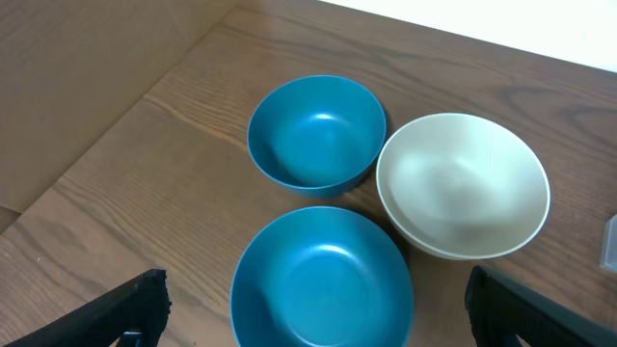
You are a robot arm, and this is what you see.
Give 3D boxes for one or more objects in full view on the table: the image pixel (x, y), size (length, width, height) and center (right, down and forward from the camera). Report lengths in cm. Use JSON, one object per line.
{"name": "white bowl", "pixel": [457, 186], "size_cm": [16.1, 15.9, 6.3], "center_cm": [16.1, 1.8, 35.0]}

